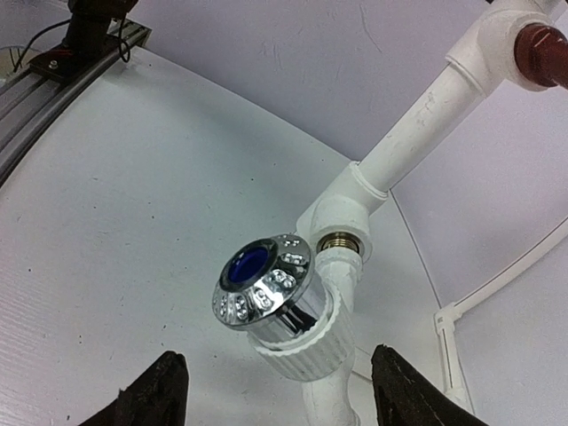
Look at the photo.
> Estimate how far the point at (524, 232) lies from the point at (104, 311) in the physical scene. Report lengths in mm. Answer in a sentence.
The 3D distance between the point at (104, 311) and the point at (524, 232) comes to 675 millimetres.
> Give me the depth of the point at (95, 324). Report lengths in mm. Answer in a sentence.
The distance between the lens and the point at (95, 324) is 193 millimetres.
> Order the point at (104, 311) and the point at (434, 351) by distance to the camera: which is closest? Answer in a sentence.
Between the point at (104, 311) and the point at (434, 351), the one closer to the camera is the point at (104, 311).
> Depth estimate for the point at (196, 132), please. Report lengths in mm. Answer in a sentence.
The distance between the camera and the point at (196, 132) comes out to 432 millimetres.
> Tell me the distance from the viewpoint to the point at (524, 232). Report lengths in mm. Answer in a sentence.
The distance between the lens and the point at (524, 232) is 465 millimetres.
